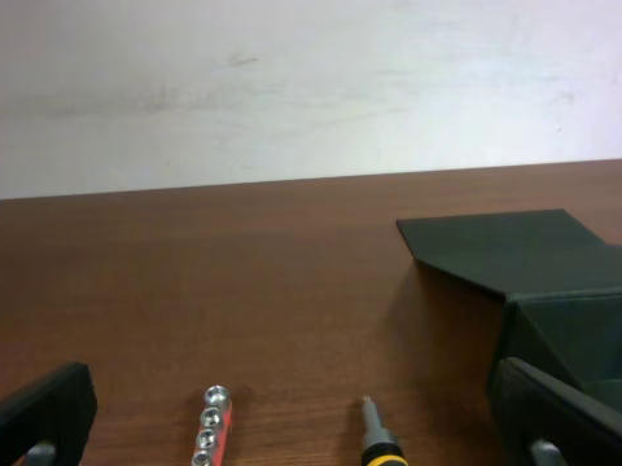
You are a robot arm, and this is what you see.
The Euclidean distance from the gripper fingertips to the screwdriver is 6.8 inches.
